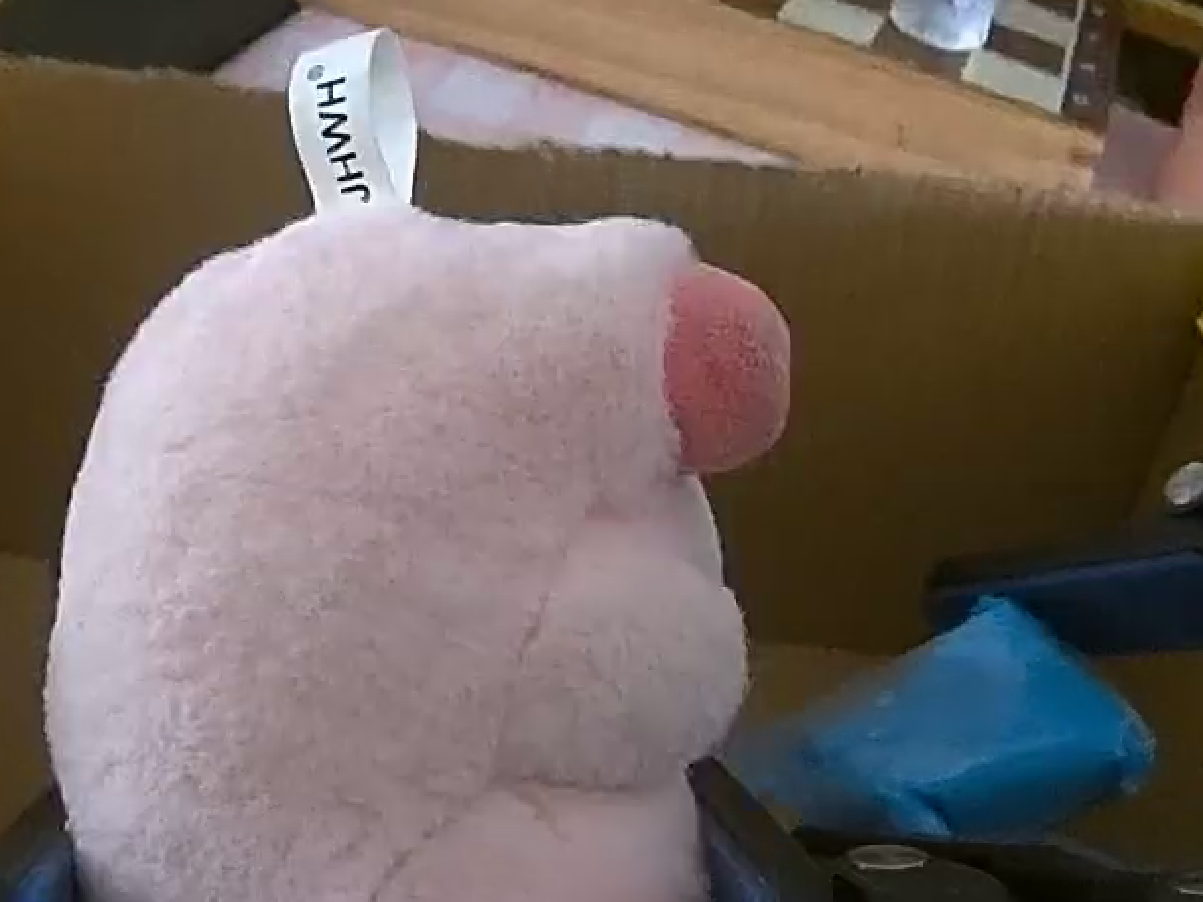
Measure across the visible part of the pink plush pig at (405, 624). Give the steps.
Actual size ≈ 6.0 cm
Opposite edges: (57, 577), (749, 672)
Size in the image = √((749 - 57)² + (672 - 577)²) = 698 px
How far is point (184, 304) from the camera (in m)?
0.132
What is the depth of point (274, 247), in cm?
13.3
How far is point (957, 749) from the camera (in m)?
0.171
